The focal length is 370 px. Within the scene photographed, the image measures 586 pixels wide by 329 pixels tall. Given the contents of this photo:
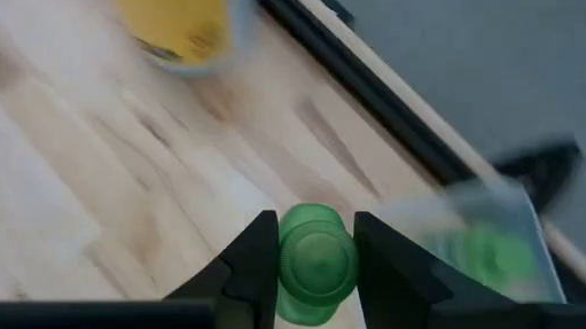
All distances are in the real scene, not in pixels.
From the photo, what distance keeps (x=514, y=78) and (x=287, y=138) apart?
130.2cm

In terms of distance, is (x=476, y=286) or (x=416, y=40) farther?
(x=416, y=40)

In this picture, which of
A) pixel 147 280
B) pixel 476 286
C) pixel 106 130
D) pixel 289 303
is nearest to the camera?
pixel 476 286

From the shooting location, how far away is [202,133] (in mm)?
308

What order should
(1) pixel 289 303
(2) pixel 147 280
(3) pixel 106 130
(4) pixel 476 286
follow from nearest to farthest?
1. (4) pixel 476 286
2. (1) pixel 289 303
3. (2) pixel 147 280
4. (3) pixel 106 130

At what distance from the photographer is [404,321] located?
0.07 metres

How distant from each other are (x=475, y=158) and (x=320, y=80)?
0.15 m

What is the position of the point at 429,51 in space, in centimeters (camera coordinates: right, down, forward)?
(47.9, -39.9, 131.9)

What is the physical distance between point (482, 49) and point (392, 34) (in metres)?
0.33

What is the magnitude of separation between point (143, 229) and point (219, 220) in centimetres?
5.9

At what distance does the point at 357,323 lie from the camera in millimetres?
284

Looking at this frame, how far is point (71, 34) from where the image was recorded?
320 mm

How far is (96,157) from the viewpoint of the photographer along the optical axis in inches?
11.72

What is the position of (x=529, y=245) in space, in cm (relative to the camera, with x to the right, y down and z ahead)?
(15.9, 5.5, 25.3)

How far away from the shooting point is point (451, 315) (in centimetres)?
5.5

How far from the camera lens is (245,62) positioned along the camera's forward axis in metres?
0.33

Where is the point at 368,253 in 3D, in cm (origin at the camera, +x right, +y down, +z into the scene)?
(1.8, 2.1, 8.7)

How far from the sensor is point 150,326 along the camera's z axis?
3.5 cm

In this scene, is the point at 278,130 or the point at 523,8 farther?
the point at 523,8

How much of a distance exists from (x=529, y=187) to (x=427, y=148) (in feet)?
0.28

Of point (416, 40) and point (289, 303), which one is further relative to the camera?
point (416, 40)

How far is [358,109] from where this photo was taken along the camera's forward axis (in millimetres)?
323

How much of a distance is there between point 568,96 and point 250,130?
56.10 inches
